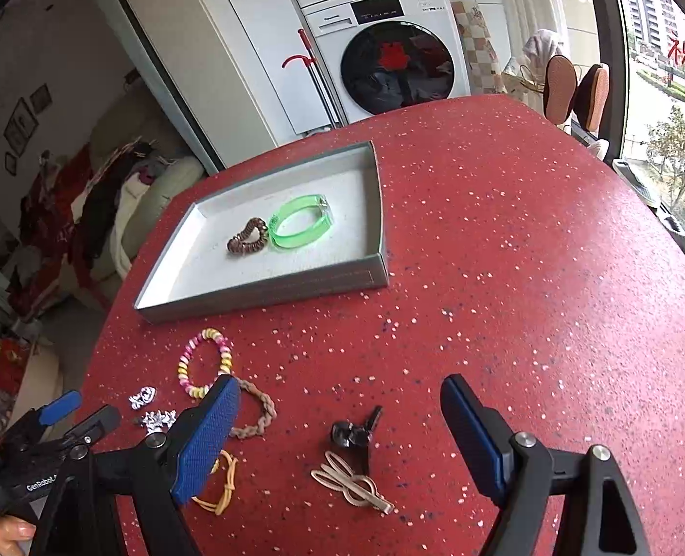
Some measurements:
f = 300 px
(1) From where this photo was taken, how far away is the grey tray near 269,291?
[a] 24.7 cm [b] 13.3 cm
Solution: [a]
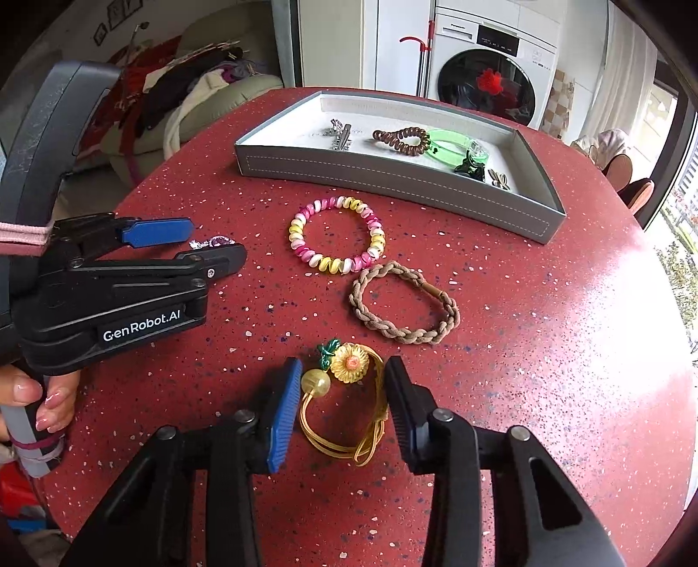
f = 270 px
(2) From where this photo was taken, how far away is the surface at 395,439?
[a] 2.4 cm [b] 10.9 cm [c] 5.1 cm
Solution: [b]
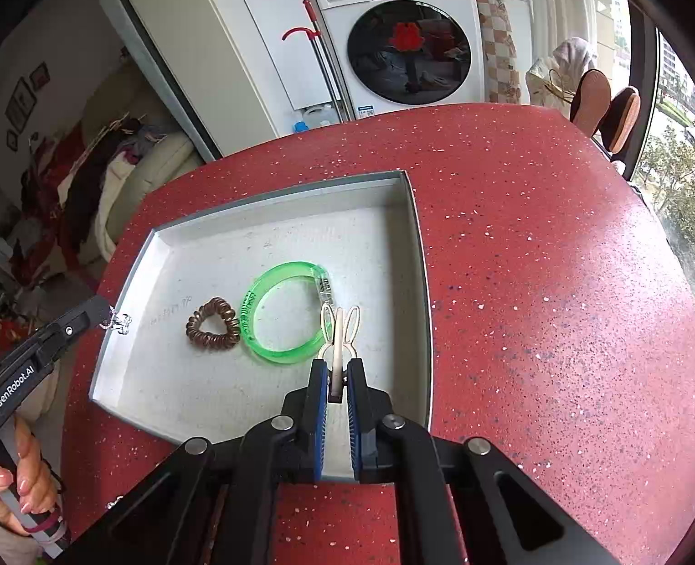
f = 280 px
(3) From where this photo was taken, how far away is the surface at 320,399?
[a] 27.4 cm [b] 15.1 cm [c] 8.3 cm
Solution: [c]
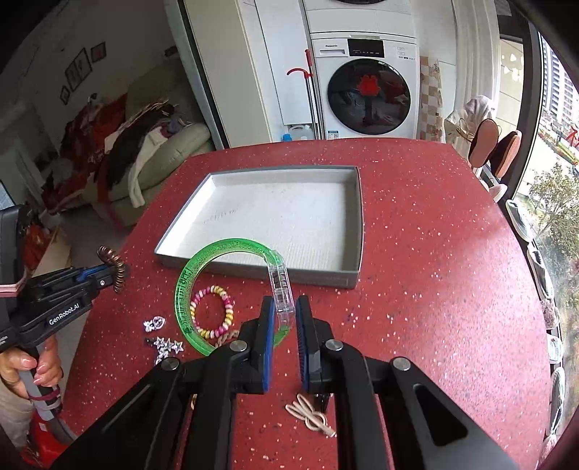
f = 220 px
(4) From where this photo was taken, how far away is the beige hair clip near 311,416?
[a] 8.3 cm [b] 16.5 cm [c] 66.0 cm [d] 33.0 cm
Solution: [b]
